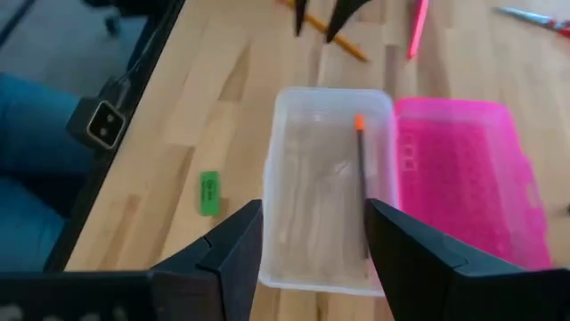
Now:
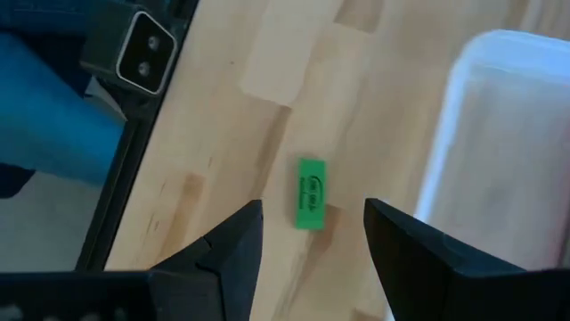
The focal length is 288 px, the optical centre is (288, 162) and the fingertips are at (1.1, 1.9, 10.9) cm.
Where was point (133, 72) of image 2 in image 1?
[97, 133]
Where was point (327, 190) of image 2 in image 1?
[219, 189]
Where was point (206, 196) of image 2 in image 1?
[142, 206]
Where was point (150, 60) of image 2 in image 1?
[108, 127]
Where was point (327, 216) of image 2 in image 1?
[221, 204]
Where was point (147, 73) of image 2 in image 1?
[105, 134]
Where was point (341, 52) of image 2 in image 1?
[223, 114]
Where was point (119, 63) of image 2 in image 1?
[89, 126]
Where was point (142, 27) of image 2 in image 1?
[104, 109]
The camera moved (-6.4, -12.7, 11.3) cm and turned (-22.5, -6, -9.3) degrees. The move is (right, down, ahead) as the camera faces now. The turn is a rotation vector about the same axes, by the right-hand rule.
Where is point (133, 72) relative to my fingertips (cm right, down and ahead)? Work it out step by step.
In image 1: (97, 133)
Lens distortion: small
Corrected for the turn = (97, 133) rotated by (22.5, 6, 9.3) degrees = (131, -19)
Shift in y = -19 - 72 = -91 px
Pixels from centre = -19 - 162 = -181 px
Depth = (focal length * move down - pixels from centre * move ahead) / shift = (288 * (-12.7) - (-181) * 11.3) / (-91) = (-3657.6 - (-2045.3)) / (-91) = -1612.3 / (-91) = 17.7 cm
Right of the camera: about -9.7 cm
Down from the camera: about -5.6 cm
From the fingertips = (right, down, depth) - fingertips = (-9.7, -5.6, 17.7) - (1.1, 1.9, 10.9) = (-10.8, -7.5, 6.8) cm
Between the fingers? no
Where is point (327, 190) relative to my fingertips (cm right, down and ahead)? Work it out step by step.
In image 1: (219, 189)
Lens distortion: small
Corrected for the turn = (219, 189) rotated by (22.5, 6, 9.3) degrees = (254, 65)
Shift in y = 65 - 190 = -125 px
Pixels from centre = 65 - 162 = -97 px
Depth = (focal length * move down - pixels from centre * move ahead) / shift = (288 * (-12.7) - (-97) * 11.3) / (-125) = (-3657.6 - (-1096.1)) / (-125) = -2561.5 / (-125) = 20.5 cm
Right of the camera = (x - centre x) * depth / focal length = (327 - 288) * 20.5 / 288 = 2.8 cm
Down from the camera = (y - centre y) * depth / focal length = (190 - 162) * 20.5 / 288 = 2.0 cm
From the fingertips = (right, down, depth) - fingertips = (2.8, 2.0, 20.5) - (1.1, 1.9, 10.9) = (1.7, 0.1, 9.6) cm
Between the fingers? no
